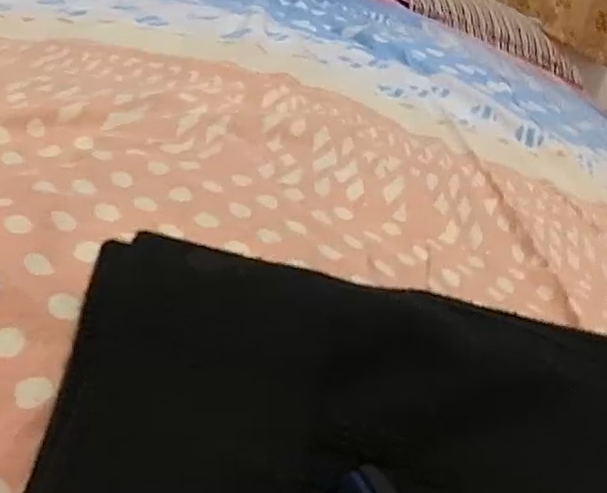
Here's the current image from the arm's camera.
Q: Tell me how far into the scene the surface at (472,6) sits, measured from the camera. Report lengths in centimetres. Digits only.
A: 147.6
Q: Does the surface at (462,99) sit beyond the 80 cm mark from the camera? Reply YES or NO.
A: NO
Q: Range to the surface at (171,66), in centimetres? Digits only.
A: 34.1
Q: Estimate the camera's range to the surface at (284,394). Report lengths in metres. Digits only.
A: 0.114
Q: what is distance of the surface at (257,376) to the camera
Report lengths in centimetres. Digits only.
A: 11.5
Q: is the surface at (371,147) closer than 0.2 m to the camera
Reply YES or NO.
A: NO
